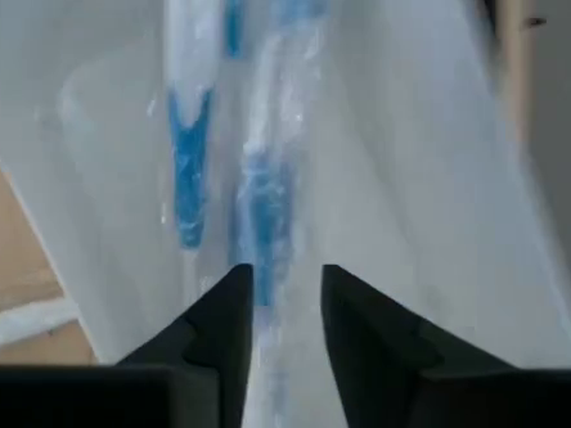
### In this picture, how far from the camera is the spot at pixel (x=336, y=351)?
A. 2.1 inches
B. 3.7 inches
B. 3.7 inches

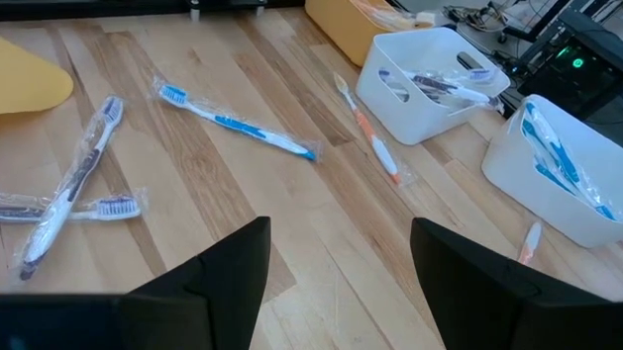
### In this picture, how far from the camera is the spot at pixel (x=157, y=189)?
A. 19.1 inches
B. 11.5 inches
B. 11.5 inches

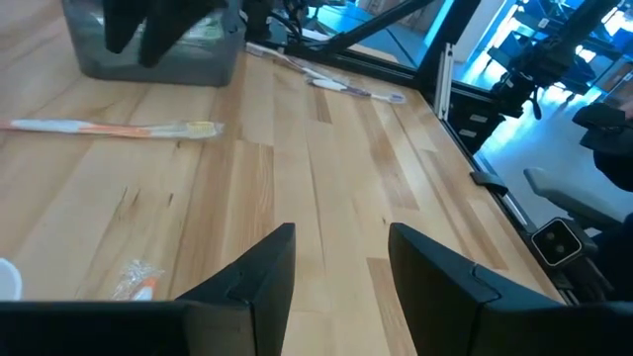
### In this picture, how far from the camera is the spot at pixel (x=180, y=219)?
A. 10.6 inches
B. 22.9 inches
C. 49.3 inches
A. 10.6 inches

